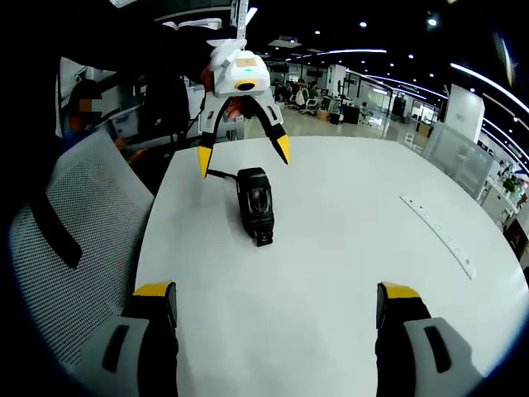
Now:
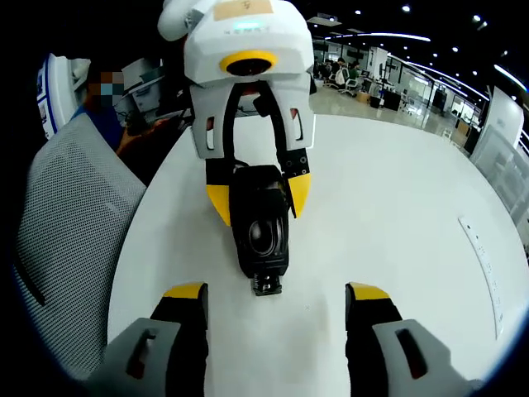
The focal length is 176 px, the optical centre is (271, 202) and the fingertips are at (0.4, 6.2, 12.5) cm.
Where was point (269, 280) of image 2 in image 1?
[264, 234]
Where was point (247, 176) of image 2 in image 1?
[243, 171]
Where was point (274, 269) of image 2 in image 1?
[266, 225]
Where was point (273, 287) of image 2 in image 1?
[267, 238]
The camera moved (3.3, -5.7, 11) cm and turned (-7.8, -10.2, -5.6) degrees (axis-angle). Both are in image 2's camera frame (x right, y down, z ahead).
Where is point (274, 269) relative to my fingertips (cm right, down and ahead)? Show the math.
In image 1: (266, 225)
Lens distortion: small
Without the rotation = (266, 225) rotated by (7.8, 10.2, 5.6) degrees = (296, 202)
Disparity in y = 202 - 269 = -67 px
Pixels from centre = 202 - 202 = 0 px
Depth = (focal length * move down - pixels from centre * move ahead) / disparity = (176 * (-5.7) - 0 * 11) / (-67) = (-1003.2 - 0) / (-67) = -1003.2 / (-67) = 15.0 cm
Right of the camera ≈ 0.3 cm
Down from the camera ≈ 5.9 cm
Offset = (right, down, depth) - fingertips = (0.3, 5.9, 15.0) - (0.4, 6.2, 12.5) = (-0.1, -0.3, 2.5) cm
Would closing now pinch that exact spot? no
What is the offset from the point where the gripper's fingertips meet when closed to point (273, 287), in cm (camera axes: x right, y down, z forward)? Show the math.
In image 1: (267, 238)
Lens distortion: too large to triangulate
Depth by eye ≈ 14.3 cm
Right of the camera ≈ 0.2 cm
Down from the camera ≈ 7.5 cm
Offset = (right, down, depth) - fingertips = (0.2, 7.5, 14.3) - (0.4, 6.2, 12.5) = (-0.2, 1.3, 1.8) cm
Would closing now pinch that exact spot? no
